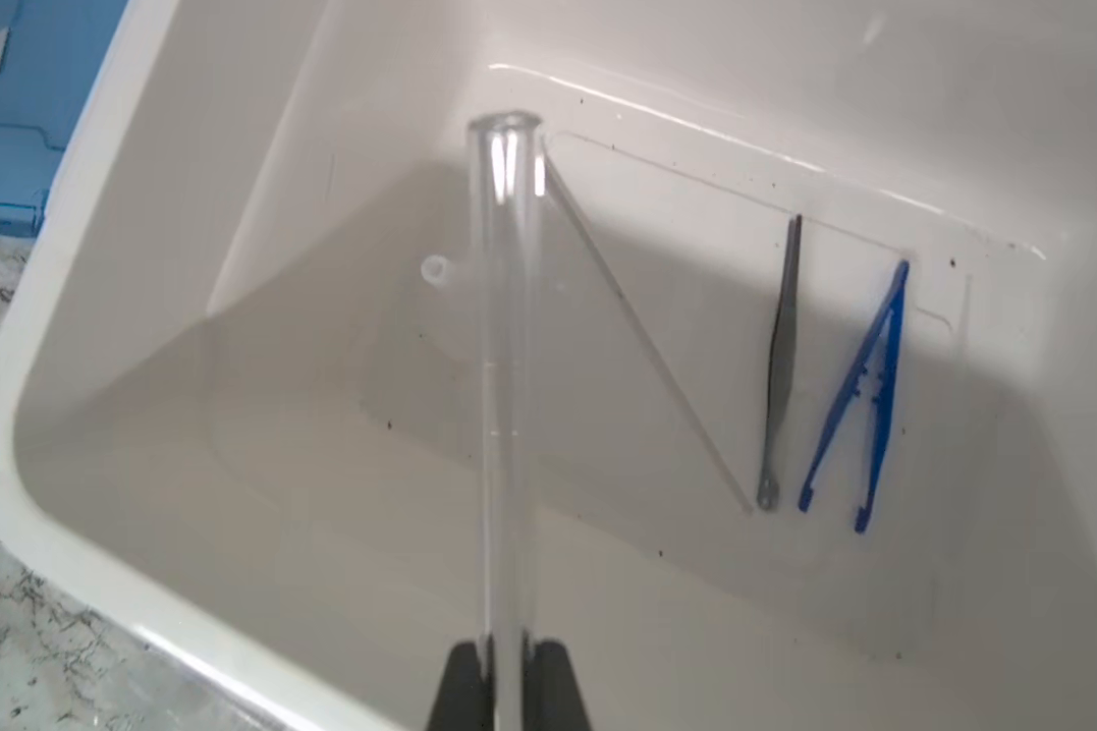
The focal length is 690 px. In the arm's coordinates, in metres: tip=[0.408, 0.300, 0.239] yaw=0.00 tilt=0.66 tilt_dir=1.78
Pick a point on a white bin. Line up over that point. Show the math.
White bin: pixel (155, 54)
Going straight down, the gripper lands at: (582, 499)
Error right in the picture ≈ -0.098 m
Error up in the picture ≈ 0.121 m
Picture right, in the arm's axes = (cos(yaw), sin(yaw)) = (cos(0.00), sin(0.00)) = (1.000, 0.000)
Picture up, in the arm's axes = (-sin(yaw), cos(yaw)) = (0.000, 1.000)
Move = error right · picture right + error up · picture up = -0.098 · (1.000, 0.000) + 0.121 · (0.000, 1.000) = (-0.098, 0.121) m
Target = tip + move = (0.408, 0.300) + (-0.098, 0.121) = (0.310, 0.421) m
Length of the move = √((-0.098)² + 0.121²) = 0.156 m
Lined up before moving (within 0.02 m)? 0.156 ≥ 0.02, so no
